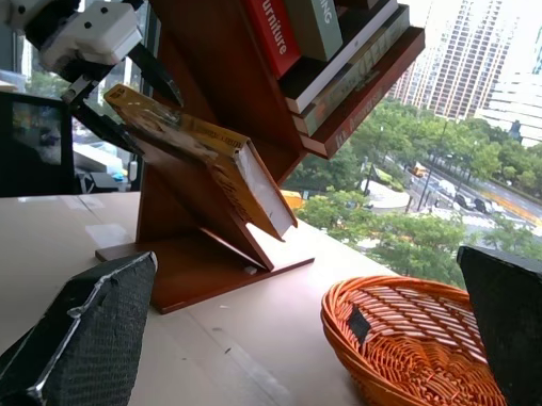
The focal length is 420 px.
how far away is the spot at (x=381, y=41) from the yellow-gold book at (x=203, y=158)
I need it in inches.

Straight-line distance, the yellow-gold book at (x=203, y=158) to the spot at (x=381, y=41): 7.7 in.

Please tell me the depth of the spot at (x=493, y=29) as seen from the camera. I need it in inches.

The z-distance from the camera to the spot at (x=493, y=29) is 33.6 in.

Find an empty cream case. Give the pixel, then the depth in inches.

No empty cream case in view, so I can't say.

